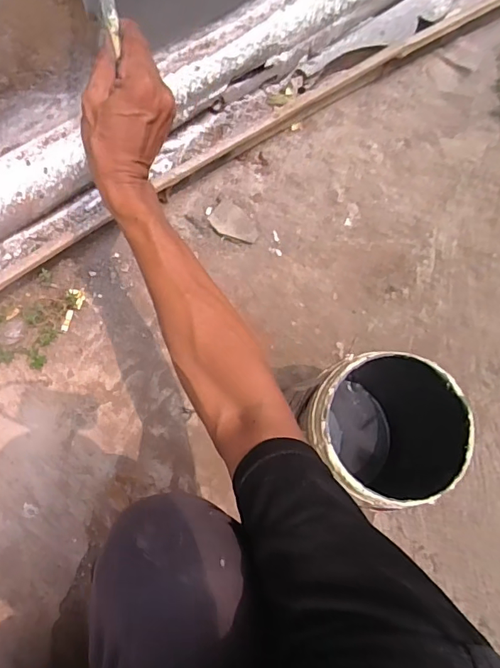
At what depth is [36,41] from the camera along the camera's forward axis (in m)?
0.51

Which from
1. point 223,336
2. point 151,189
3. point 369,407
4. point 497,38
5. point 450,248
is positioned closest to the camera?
point 223,336

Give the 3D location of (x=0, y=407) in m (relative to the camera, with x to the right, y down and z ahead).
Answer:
(-0.328, 0.096, 0.552)

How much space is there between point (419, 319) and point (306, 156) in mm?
299

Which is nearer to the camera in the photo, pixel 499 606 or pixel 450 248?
pixel 499 606

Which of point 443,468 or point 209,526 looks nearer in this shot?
point 209,526

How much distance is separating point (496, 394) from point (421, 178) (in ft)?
1.14

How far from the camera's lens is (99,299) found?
626 millimetres

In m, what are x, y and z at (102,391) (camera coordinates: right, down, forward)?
(-0.202, 0.080, 0.599)

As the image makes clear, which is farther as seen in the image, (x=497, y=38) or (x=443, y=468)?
(x=497, y=38)

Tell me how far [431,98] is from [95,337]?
25.20 inches

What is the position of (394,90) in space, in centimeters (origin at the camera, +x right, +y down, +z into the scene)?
(20.5, -36.3, 83.8)

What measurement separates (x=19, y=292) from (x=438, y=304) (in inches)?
24.34

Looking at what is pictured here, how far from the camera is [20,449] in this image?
546 mm

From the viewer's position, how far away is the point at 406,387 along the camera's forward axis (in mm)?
617

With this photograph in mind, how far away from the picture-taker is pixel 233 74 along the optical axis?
704mm

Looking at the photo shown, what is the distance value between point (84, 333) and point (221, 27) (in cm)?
46.3

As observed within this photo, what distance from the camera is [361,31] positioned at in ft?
2.65

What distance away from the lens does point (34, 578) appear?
0.51 meters

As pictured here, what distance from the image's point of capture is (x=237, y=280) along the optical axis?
2.284ft

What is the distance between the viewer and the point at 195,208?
2.316 ft

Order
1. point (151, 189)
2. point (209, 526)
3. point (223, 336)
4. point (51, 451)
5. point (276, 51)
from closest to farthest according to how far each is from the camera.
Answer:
point (209, 526)
point (223, 336)
point (151, 189)
point (51, 451)
point (276, 51)

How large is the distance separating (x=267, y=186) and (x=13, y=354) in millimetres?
445
